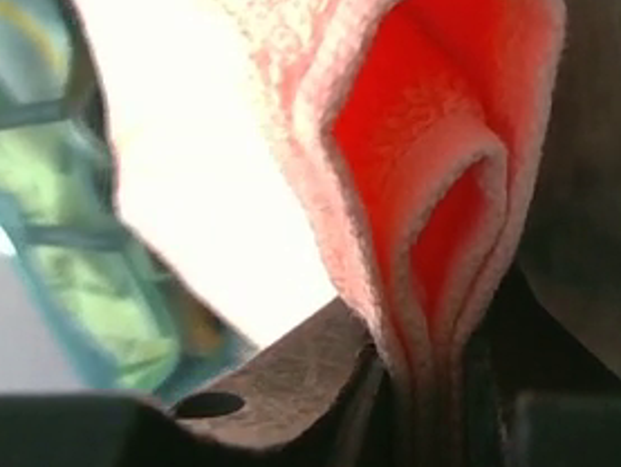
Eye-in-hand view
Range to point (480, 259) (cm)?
10.2 cm

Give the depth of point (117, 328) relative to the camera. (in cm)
58.8 cm

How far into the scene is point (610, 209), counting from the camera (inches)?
4.4 in

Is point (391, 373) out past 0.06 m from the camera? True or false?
true

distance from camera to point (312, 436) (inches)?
2.5 in

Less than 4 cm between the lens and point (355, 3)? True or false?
false

